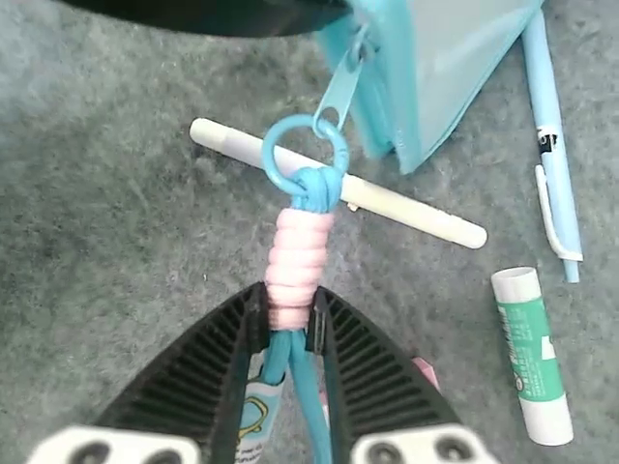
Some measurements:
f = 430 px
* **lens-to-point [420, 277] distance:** 20.9 cm
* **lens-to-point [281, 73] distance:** 19.9 cm
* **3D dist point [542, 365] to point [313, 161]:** 13.8 cm
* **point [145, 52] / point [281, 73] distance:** 6.0 cm
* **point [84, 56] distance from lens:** 18.8 cm
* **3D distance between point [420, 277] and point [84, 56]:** 17.9 cm
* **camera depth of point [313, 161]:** 19.6 cm
